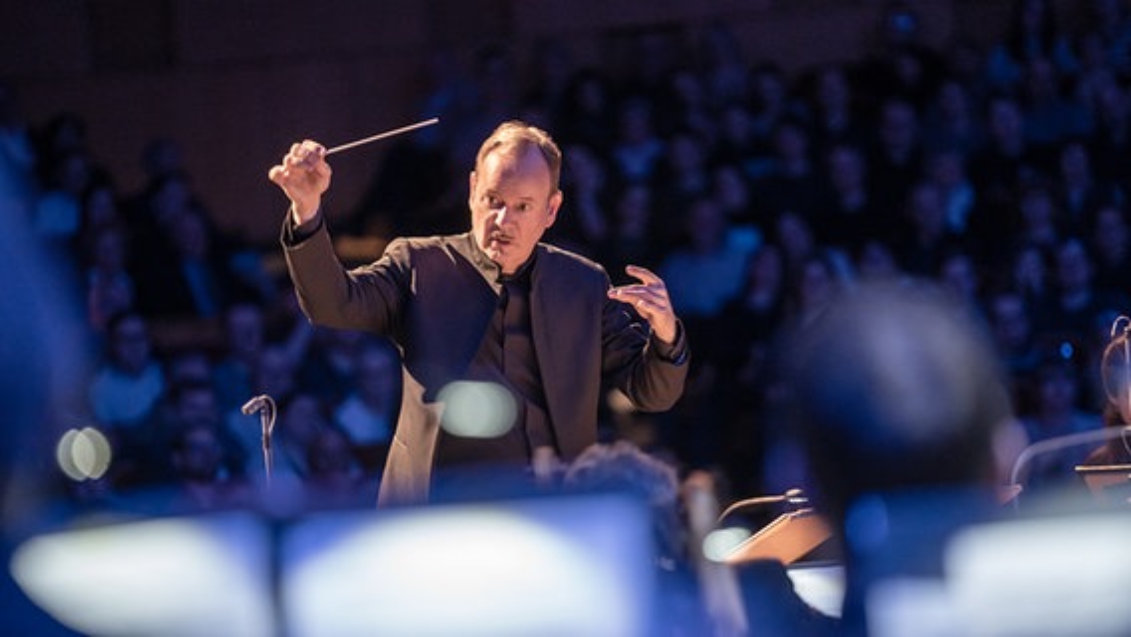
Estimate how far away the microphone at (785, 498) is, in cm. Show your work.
Edge pixels: (717, 518), (808, 499)
Physical size across the line of sight ≈ 17.2 cm
Size in the image = √((808 − 717)² + (518 − 499)²) = 93 px
Focal length ≈ 3910 px
Depth = focal length × physical size ÷ size in the image = 3910 × 17.2 ÷ 93 = 723.1 cm
